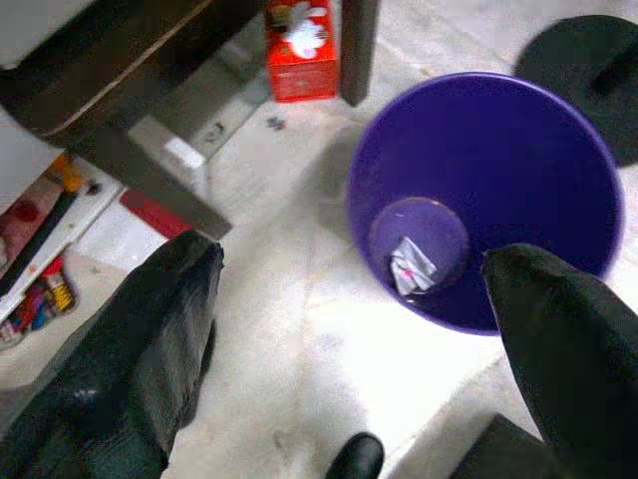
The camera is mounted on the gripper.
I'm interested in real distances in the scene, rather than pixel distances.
[request] dist pixel (531, 401) to pixel (353, 169)? No need to be exact. Write numbers in words.
[reply] Thirteen inches
[request] Is pixel (272, 206) nearer to the camera than pixel (136, 82), or the other way round?
[reply] Pixel (136, 82)
[request] Length of the straight line joining pixel (368, 439) and pixel (272, 206)? No need to be exact. Write numbers in words.
[reply] Sixteen inches
[request] Find the distance between pixel (368, 439) and the camera. No need to be exact. Write numbers in words.
[reply] Twenty-five inches
[request] Camera-wise, pixel (314, 194) or pixel (531, 401), which is closer?
[reply] Pixel (531, 401)
[request] I want to know how far pixel (34, 225) is from pixel (136, 82). No need to be exact. Write numbers in words.
[reply] Nineteen inches
[request] Find the depth of pixel (34, 225). No need to be exact. Write numbers in words.
[reply] Twenty-six inches
